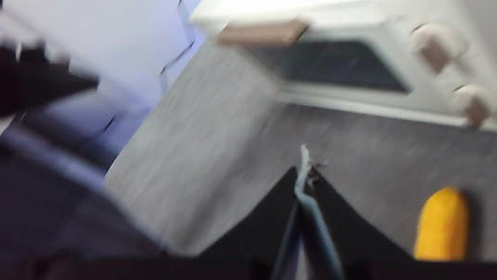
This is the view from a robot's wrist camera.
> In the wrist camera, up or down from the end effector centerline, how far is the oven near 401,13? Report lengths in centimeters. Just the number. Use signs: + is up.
2.0
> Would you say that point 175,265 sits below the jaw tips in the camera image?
Yes
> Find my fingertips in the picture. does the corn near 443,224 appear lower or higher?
Lower
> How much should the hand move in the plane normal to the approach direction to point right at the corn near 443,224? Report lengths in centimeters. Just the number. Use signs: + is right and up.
(11.5, -15.3)
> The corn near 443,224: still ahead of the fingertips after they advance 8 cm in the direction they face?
Yes
